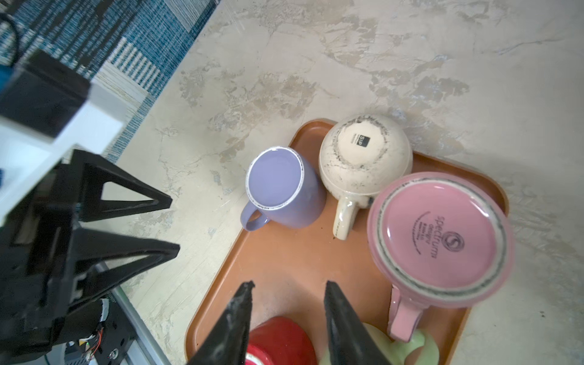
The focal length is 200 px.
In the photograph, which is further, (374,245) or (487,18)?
(487,18)

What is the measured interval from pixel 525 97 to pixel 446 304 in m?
0.277

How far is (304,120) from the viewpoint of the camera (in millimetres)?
352

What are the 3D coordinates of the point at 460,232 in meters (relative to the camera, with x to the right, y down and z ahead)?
(0.115, 0.033, 0.137)

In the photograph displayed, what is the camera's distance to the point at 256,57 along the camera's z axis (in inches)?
17.71

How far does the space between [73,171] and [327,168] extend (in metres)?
0.220

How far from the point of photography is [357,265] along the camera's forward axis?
0.829 ft

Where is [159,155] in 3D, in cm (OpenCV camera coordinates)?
(-29.2, -5.3, 46.6)

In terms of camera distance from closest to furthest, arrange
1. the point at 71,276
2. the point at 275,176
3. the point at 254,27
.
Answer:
the point at 71,276 < the point at 275,176 < the point at 254,27

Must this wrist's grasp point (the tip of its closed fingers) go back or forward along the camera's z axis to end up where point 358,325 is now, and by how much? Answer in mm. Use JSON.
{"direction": "back", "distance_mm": 26}

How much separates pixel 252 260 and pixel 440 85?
35.6 centimetres

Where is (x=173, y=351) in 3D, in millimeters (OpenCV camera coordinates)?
(-172, 241, 308)

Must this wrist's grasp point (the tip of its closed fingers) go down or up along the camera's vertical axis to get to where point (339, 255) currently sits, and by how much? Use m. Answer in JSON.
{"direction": "down", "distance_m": 0.040}

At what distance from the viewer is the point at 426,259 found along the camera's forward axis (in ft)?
0.455

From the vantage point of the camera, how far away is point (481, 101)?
0.262 meters

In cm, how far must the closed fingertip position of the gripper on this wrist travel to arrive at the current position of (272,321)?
19.2

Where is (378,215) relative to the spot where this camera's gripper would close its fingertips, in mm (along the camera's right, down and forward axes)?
(68, -26, 60)

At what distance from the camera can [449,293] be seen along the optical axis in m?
0.127

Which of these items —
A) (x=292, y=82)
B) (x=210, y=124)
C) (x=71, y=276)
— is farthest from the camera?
(x=210, y=124)

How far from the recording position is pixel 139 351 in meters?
0.328

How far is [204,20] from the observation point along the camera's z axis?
0.642 m

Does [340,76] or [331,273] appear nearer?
[331,273]

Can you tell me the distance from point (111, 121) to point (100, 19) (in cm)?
56.4

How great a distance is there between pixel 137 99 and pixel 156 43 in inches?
5.98

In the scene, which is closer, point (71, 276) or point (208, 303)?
point (71, 276)

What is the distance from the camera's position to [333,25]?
1.304ft

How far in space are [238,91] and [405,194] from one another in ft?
1.277
